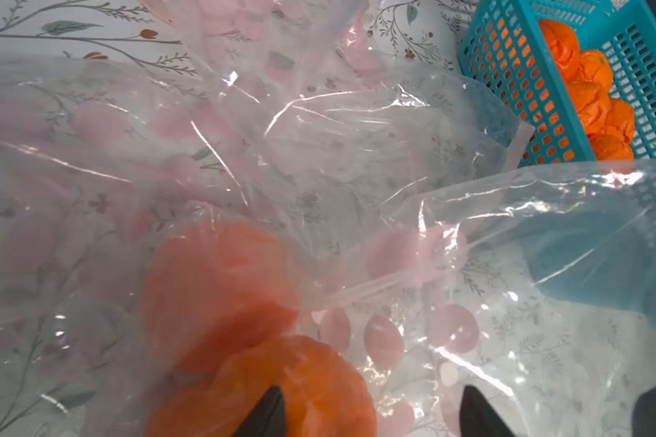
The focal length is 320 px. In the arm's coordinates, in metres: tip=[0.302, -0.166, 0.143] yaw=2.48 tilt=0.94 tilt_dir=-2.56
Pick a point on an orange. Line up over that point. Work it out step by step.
Orange: at (561, 39)
Where the gripper would land: (289, 383)
Gap right in the picture ~ 0.251 m
Gap up in the picture ~ 0.321 m
Picture right, in the arm's axes = (cos(yaw), sin(yaw)) = (cos(2.48), sin(2.48)) = (-0.789, 0.614)
Picture up, in the arm's axes = (-sin(yaw), cos(yaw)) = (-0.614, -0.789)
Move = gap right * picture right + gap up * picture up = 0.251 * (-0.789, 0.614) + 0.321 * (-0.614, -0.789) = (-0.395, -0.099) m
Goal = tip + move = (0.302, -0.166) + (-0.395, -0.099) = (-0.093, -0.265) m
Length of the move = sqrt((-0.395)**2 + (-0.099)**2) = 0.407 m
Lined up before the move (within 0.02 m)? 0.407 >= 0.02, so no
